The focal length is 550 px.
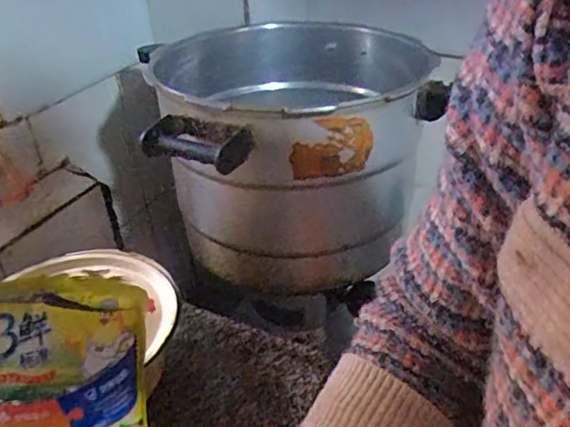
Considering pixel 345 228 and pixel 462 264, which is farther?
pixel 345 228

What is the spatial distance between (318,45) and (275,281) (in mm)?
404

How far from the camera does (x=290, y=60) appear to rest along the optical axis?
91.0 centimetres

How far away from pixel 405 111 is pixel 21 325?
480mm

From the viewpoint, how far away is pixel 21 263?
825mm

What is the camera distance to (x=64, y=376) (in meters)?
0.52

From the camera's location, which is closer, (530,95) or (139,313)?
(530,95)

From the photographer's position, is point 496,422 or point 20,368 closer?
point 496,422

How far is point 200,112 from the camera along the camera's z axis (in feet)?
2.11

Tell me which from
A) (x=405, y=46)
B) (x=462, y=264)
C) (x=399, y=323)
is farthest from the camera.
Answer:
(x=405, y=46)

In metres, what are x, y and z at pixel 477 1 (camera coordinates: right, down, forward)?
(0.420, -0.463, 1.178)

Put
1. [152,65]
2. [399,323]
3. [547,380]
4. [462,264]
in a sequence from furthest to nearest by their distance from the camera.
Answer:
1. [152,65]
2. [399,323]
3. [462,264]
4. [547,380]

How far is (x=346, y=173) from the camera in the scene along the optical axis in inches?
26.08

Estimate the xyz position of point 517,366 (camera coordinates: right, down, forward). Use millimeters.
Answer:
(89, 59, 207)

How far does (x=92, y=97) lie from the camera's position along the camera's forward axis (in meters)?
0.92

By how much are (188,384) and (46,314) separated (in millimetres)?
267

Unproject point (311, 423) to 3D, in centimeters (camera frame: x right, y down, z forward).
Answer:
(1.6, 12.5, 32.7)

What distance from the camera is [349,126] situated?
0.63m

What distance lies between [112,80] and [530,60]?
32.96 inches

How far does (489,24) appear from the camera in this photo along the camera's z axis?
0.24 m

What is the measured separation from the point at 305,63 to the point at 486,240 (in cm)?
70.4

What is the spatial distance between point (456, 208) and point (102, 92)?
0.79 metres

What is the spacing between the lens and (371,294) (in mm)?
884
